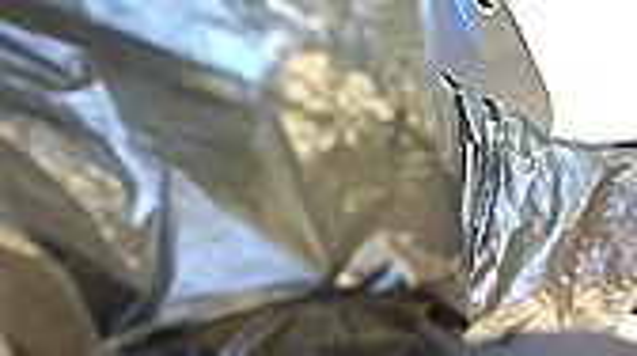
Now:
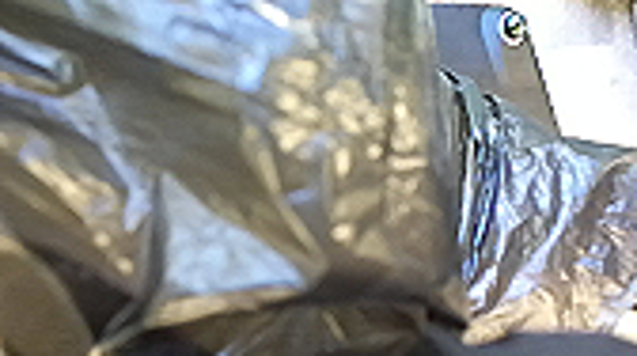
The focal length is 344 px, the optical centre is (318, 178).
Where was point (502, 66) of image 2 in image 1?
[481, 37]
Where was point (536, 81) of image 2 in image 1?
[520, 48]
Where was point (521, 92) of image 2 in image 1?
[504, 62]
